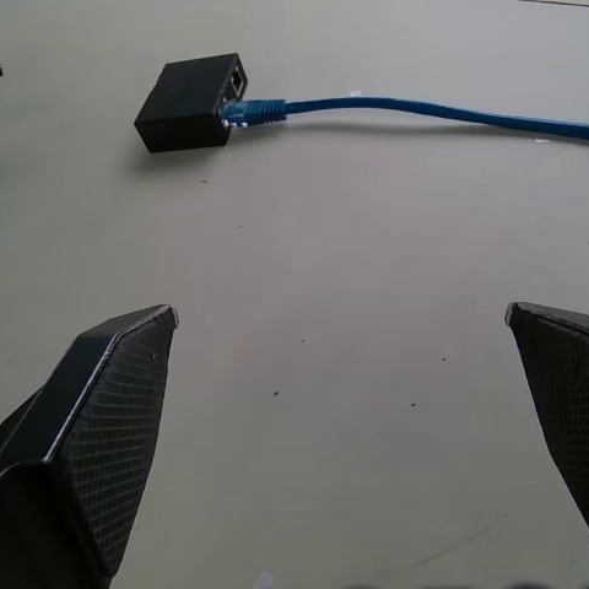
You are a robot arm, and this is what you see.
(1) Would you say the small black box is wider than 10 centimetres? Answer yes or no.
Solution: No.
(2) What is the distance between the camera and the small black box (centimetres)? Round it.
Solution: 24 centimetres.
